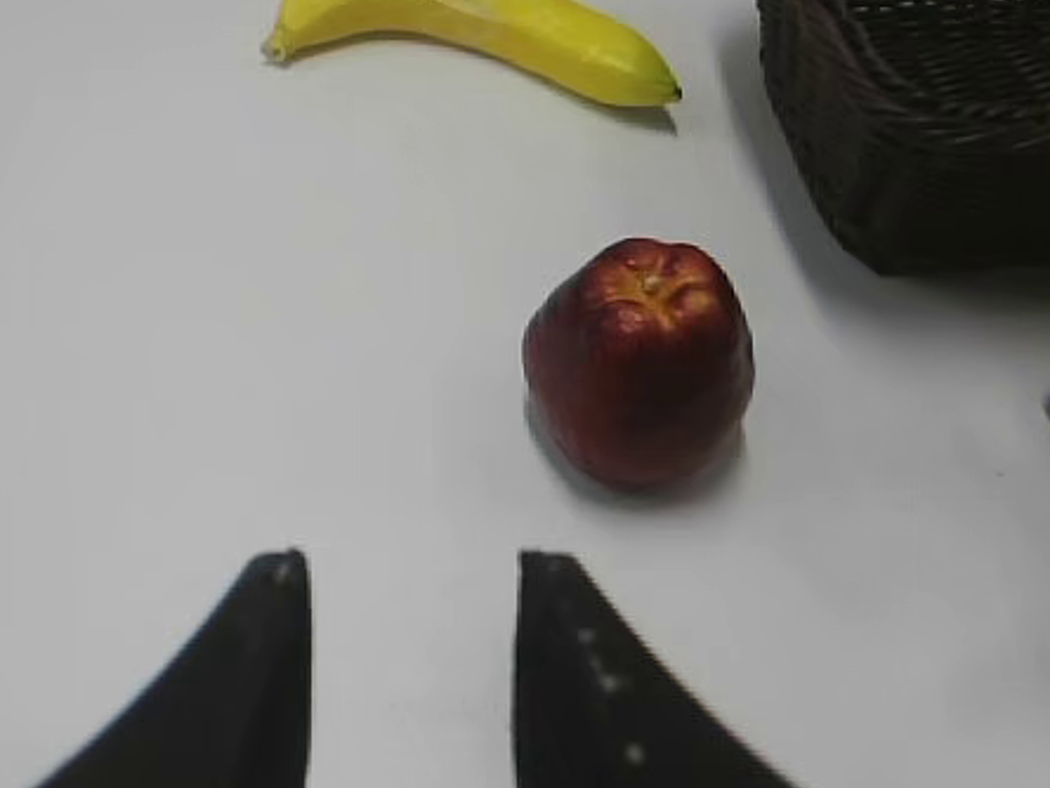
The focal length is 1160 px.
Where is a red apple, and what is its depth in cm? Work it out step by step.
Location: (638, 359)
Endpoints: (553, 445), (735, 291)
Size in pixels = sqrt((735 - 553)^2 + (445 - 291)^2) = 238 px
Actual size ≈ 7.3 cm
Distance from the camera = focal length * actual size / size in pixels = 1160 * 7.3 / 238 = 35.6 cm
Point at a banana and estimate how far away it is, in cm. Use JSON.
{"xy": [473, 17], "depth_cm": 50.7}
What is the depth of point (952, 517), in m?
0.37
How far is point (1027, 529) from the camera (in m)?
0.36
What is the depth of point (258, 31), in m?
0.54
